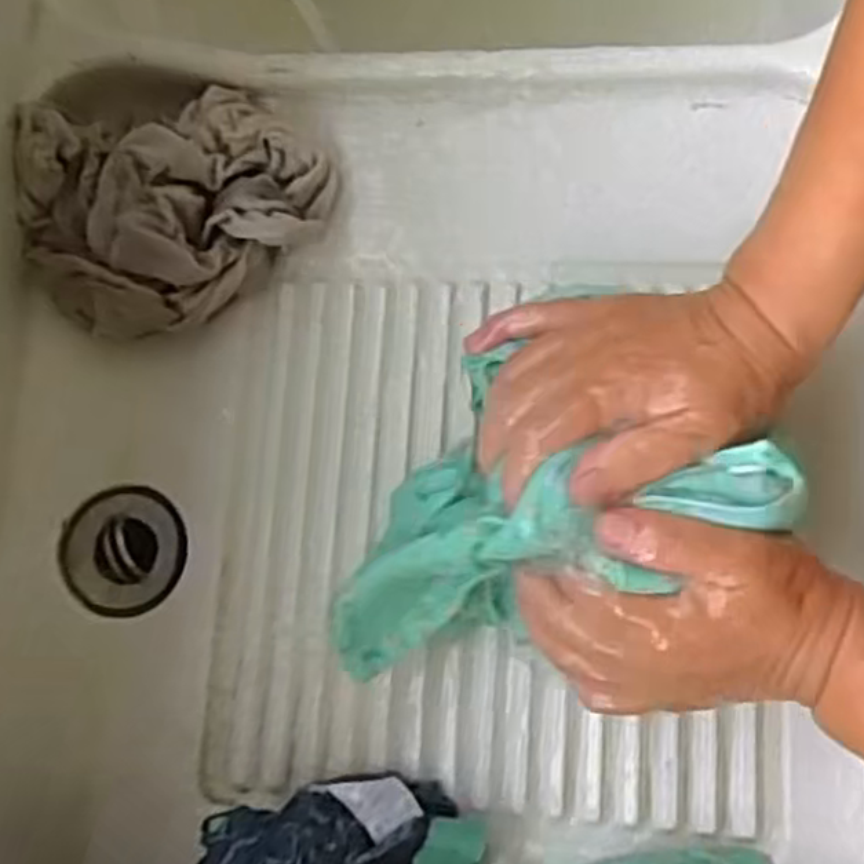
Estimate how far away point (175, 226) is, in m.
0.487
